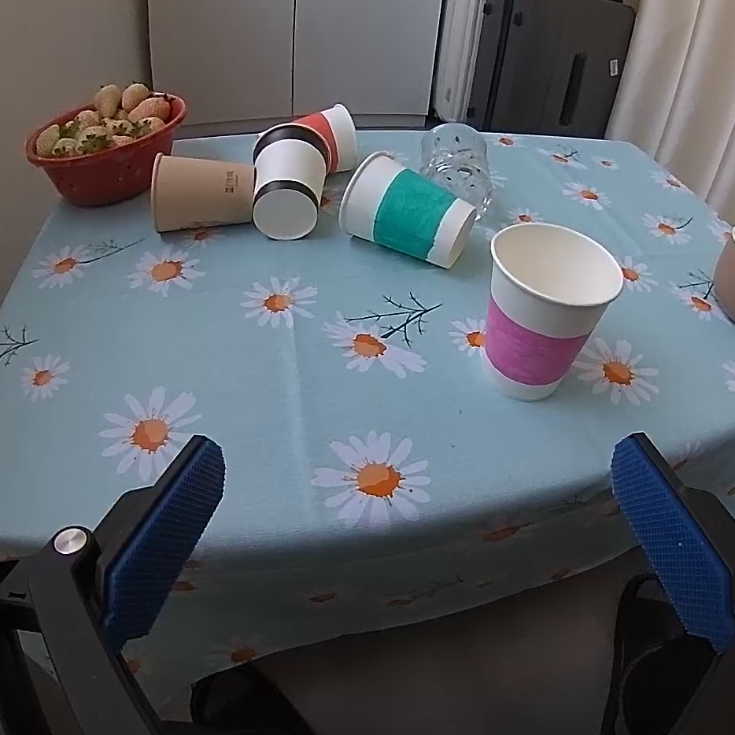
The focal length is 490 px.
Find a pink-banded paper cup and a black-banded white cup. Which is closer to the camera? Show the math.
Pink-banded paper cup: at (548, 310), depth ≈ 24.0 cm
Black-banded white cup: at (284, 193), depth ≈ 36.7 cm
Comparison: 24.0 < 36.7
Answer: pink-banded paper cup
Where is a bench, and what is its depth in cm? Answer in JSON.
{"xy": [260, 376], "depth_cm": 29.0}
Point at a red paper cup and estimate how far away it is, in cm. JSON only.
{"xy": [333, 133], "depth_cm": 45.3}
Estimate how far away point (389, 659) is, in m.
0.489
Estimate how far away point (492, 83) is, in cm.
134.2
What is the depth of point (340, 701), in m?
0.437
